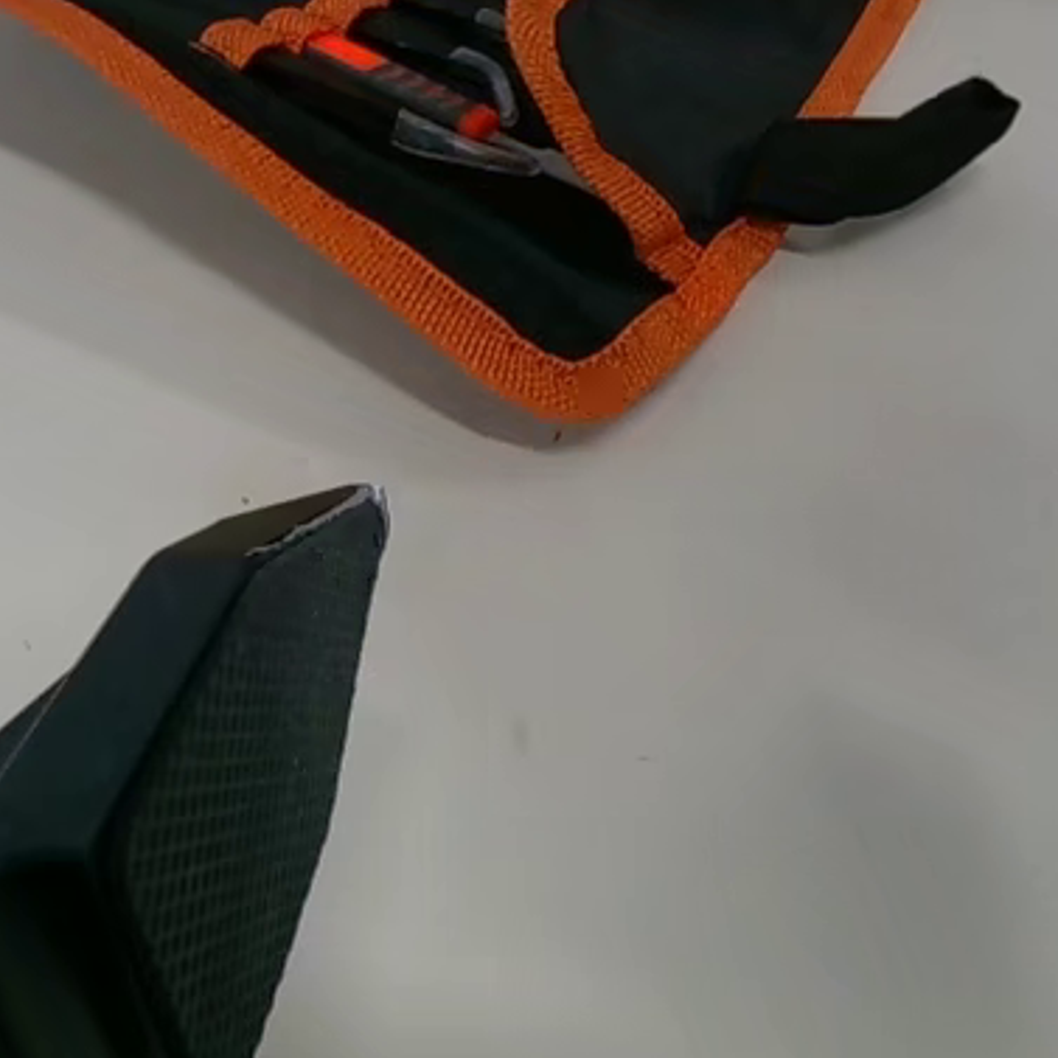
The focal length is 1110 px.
To hold on to the black fabric near (708, 26) with a single half-width crop, which side should I cut away, left or right?
1) left
2) right
=> 1) left
Tracing a straight line with your finger from the tool roll near (534, 18) toward the black strap near (820, 172), do you move right or left?
1) left
2) right
=> 2) right
If the black strap near (820, 172) is pushed straight away from the tool roll near (534, 18), which way does the black strap near (820, 172) slide in the image, right or left?
1) left
2) right
=> 2) right
If a pan meant to centre the black fabric near (708, 26) went the right way but far too far, which edge of the view would the black fabric near (708, 26) drift toward, right or left?
1) left
2) right
=> 1) left
